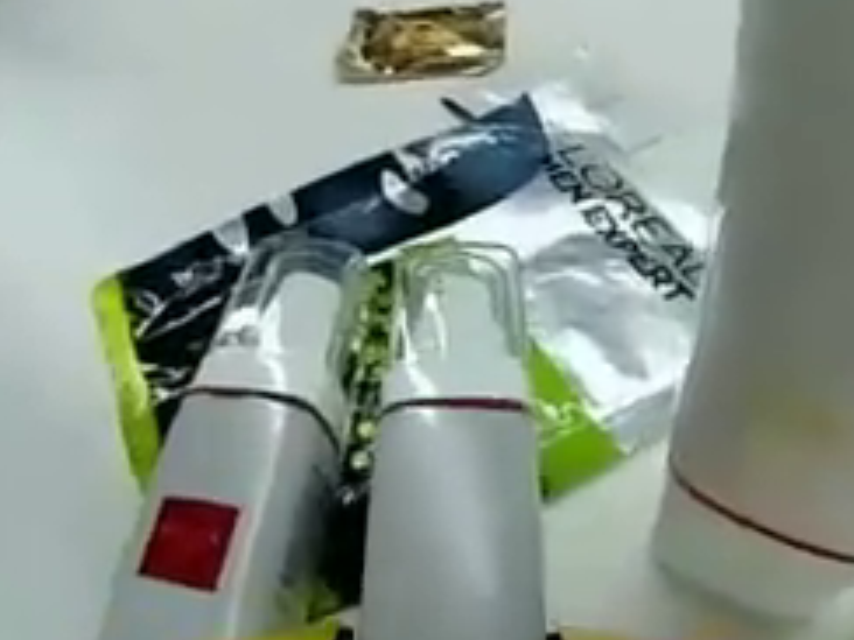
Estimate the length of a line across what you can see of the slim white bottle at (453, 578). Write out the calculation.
Real span ≈ 2.7 cm
Edges: (362, 578), (544, 578)
Span in pixels = 544 - 362 = 182 px
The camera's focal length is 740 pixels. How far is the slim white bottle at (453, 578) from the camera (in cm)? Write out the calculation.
Depth = focal length × real span / span in pixels = 740 × 2.7 / 182 = 11.0 cm
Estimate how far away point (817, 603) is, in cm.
11.6
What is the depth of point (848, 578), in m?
0.104
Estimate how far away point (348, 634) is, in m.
0.104
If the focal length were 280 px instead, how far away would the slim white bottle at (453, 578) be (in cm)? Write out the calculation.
Depth = focal length × real span / span in pixels = 280 × 2.7 / 182 = 4.2 cm
